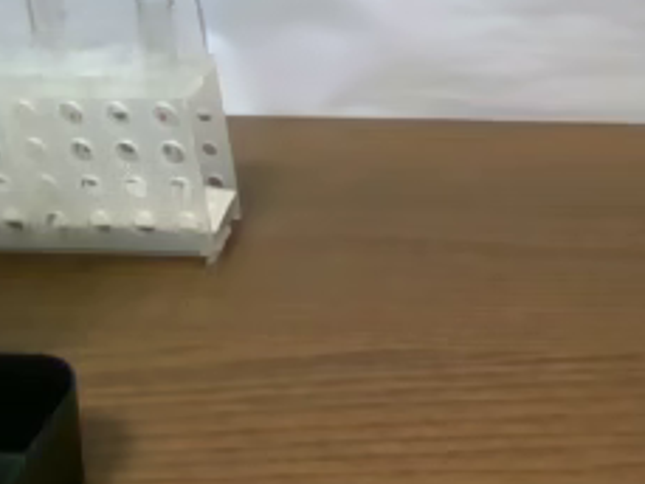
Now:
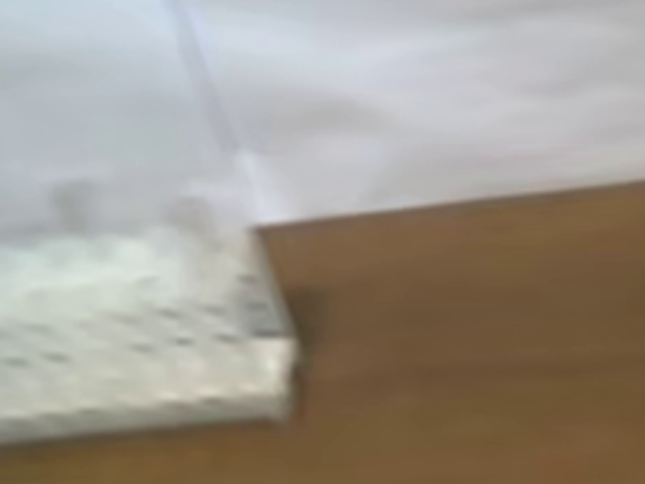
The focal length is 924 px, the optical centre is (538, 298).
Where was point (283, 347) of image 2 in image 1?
[226, 197]
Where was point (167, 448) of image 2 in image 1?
[88, 271]
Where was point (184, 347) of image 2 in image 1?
[126, 160]
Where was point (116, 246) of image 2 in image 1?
[73, 54]
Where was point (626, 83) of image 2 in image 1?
[605, 16]
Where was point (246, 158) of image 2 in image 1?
[217, 42]
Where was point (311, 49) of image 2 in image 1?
out of view
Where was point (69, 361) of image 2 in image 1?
[2, 158]
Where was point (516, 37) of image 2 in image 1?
out of view
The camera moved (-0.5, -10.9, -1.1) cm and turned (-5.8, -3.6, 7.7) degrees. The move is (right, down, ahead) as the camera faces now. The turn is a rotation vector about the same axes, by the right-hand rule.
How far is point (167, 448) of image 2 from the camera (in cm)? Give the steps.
In image 1: (88, 271)
Lens distortion: small
Corrected for the turn = (88, 271) rotated by (5.8, 3.6, -7.7) degrees = (150, 235)
Shift in y = 235 - 448 = -213 px
Pixels from centre = 235 - 298 = -63 px
Depth = (focal length · move down - pixels from centre · move ahead) / shift = (924 · (-10.9) - (-63) · (-1.1)) / (-213) = (-10071.6 - 69.3) / (-213) = -10140.9 / (-213) = 47.6 cm
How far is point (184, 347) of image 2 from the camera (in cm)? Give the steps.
In image 1: (126, 160)
Lens distortion: small
Corrected for the turn = (126, 160) rotated by (5.8, 3.6, -7.7) degrees = (167, 120)
Shift in y = 120 - 347 = -227 px
Pixels from centre = 120 - 298 = -178 px
Depth = (focal length · move down - pixels from centre · move ahead) / shift = (924 · (-10.9) - (-178) · (-1.1)) / (-227) = (-10071.6 - 195.8) / (-227) = -10267.4 / (-227) = 45.2 cm
